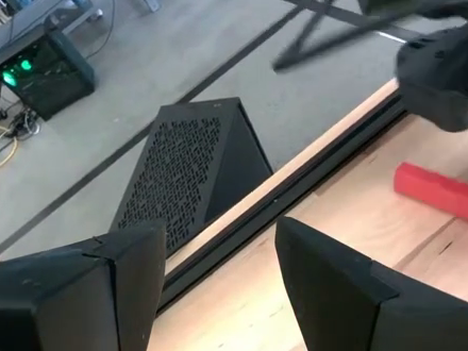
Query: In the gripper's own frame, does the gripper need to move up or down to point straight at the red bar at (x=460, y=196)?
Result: Down.
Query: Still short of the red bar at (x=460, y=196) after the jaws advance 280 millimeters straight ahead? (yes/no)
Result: No.
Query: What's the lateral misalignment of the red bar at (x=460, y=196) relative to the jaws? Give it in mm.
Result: Right by 200 millimeters.
